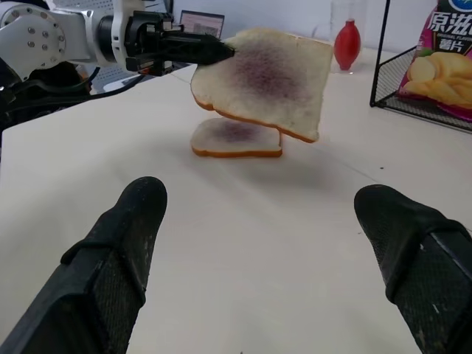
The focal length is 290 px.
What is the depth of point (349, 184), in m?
0.329
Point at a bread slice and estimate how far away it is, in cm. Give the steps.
Pixel: (271, 85)
Endpoints: (251, 121), (278, 32)
Size in the image = √((278 − 251)² + (121 − 32)²) = 93 px
Physical size ≈ 10.0 cm
Depth = focal length × physical size ÷ size in the image = 290 × 10.0 ÷ 93 = 31.2 cm
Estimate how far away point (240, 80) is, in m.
0.317
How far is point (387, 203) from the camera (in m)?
0.085
